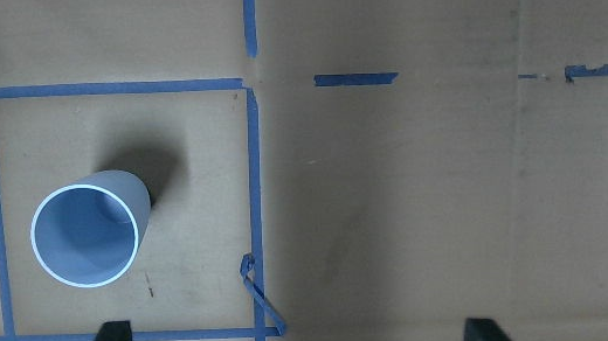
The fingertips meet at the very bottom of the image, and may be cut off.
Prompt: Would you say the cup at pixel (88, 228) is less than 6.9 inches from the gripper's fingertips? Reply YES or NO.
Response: NO

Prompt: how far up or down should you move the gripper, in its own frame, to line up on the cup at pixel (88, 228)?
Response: down: 2.3 inches

